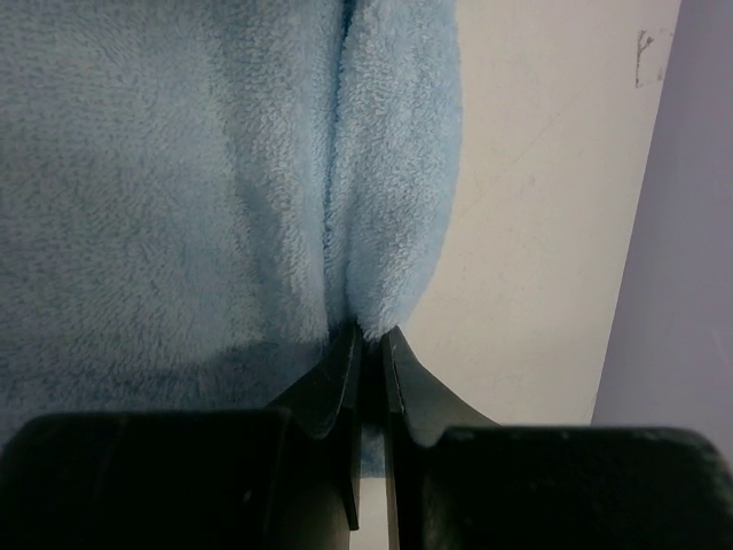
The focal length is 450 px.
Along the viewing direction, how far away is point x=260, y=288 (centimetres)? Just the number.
13
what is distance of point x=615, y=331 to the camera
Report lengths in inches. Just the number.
20
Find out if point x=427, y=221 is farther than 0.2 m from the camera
No
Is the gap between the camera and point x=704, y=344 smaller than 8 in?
No
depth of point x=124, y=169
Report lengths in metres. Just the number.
0.11
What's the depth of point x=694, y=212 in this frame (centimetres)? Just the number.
46
